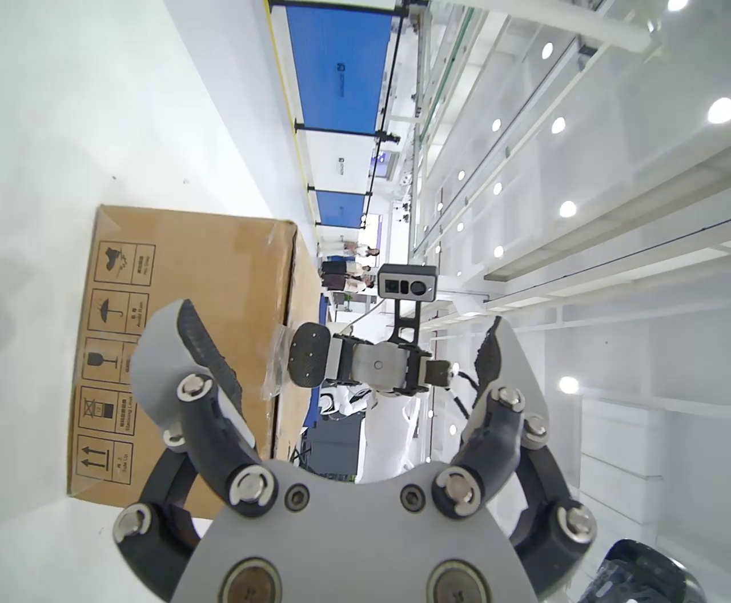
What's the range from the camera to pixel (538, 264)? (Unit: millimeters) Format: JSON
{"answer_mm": 5127}
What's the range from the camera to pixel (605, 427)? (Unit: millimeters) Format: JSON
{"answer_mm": 3894}
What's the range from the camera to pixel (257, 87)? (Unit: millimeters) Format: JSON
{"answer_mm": 2111}
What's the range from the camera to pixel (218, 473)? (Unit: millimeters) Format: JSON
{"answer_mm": 65}
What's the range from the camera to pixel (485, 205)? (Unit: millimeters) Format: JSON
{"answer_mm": 5972}
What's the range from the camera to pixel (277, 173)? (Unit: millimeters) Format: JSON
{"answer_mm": 2952}
